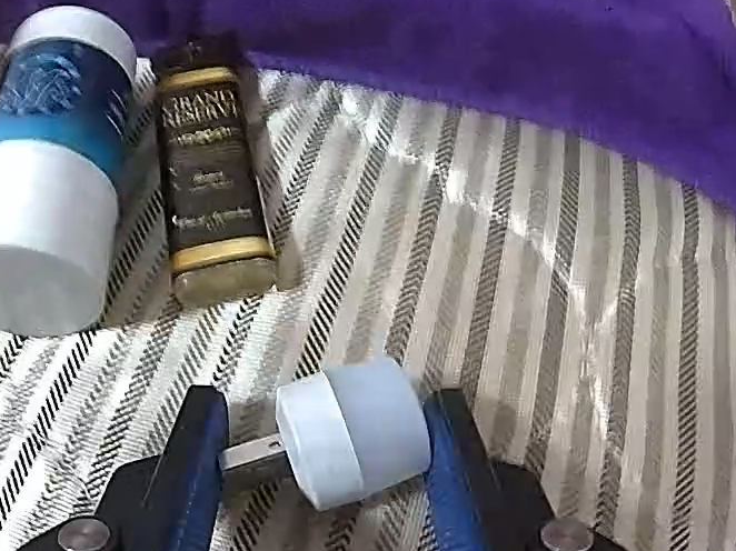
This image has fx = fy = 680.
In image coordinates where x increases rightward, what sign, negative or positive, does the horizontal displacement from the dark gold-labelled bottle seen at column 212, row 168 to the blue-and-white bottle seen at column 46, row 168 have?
negative
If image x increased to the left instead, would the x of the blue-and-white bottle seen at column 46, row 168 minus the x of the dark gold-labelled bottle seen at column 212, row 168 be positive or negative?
positive
